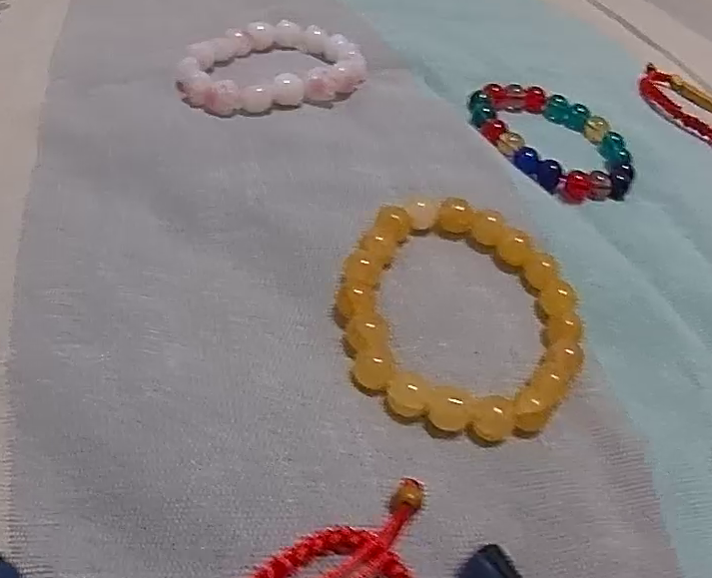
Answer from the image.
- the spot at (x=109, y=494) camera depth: 4.2 inches.
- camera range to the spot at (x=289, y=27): 9.9 inches.
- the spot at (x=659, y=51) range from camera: 14.3 inches.
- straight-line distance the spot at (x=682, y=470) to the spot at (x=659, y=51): 13.1 inches.
